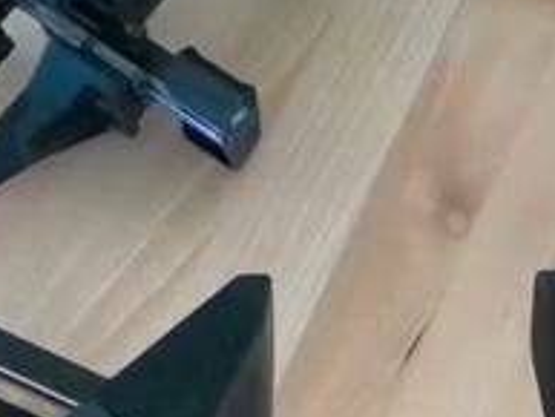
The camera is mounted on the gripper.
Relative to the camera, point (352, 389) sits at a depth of 49.2 cm.
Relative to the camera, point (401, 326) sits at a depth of 50.5 cm.
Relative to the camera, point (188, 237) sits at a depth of 37.4 cm.
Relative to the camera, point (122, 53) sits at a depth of 34.8 cm.
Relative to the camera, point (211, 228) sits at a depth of 37.5 cm.
